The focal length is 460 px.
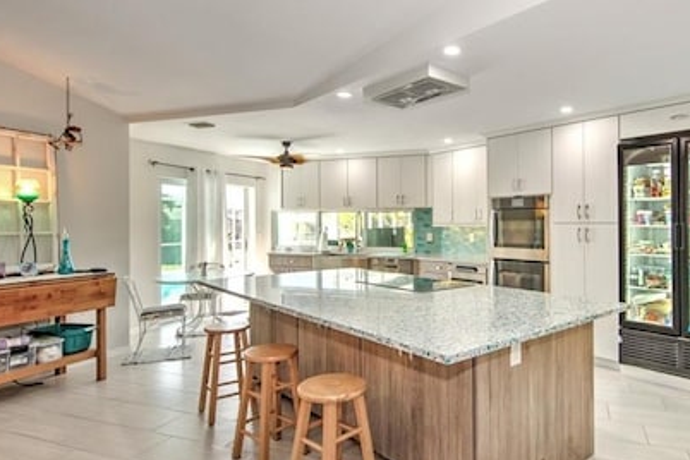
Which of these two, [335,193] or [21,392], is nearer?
[21,392]

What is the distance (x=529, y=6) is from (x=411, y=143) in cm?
383

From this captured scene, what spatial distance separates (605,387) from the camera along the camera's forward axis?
350cm

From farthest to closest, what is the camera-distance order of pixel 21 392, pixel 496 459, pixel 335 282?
pixel 21 392
pixel 335 282
pixel 496 459

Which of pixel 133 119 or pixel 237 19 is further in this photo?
pixel 133 119

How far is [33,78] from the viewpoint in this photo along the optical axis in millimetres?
4517

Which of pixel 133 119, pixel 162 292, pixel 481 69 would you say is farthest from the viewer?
pixel 162 292

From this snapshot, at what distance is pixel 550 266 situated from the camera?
14.2 ft

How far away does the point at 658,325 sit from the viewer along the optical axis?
11.5 feet

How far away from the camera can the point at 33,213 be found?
455 cm

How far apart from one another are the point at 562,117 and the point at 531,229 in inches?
45.7

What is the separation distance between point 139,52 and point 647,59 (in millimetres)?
3455

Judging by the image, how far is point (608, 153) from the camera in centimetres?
379

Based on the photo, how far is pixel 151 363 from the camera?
488 centimetres

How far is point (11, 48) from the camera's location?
402 centimetres

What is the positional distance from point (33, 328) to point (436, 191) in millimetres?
4453

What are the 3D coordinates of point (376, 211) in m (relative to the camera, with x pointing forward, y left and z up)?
(6.89, -0.51, 0.28)

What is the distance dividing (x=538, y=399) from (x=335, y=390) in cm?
99

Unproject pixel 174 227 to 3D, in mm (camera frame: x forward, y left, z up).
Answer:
(6571, 2188, 50)

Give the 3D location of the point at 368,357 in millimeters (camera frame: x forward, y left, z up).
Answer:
(2611, -147, -707)

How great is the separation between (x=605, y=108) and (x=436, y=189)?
268 cm

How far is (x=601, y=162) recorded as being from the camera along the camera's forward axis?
3844 mm
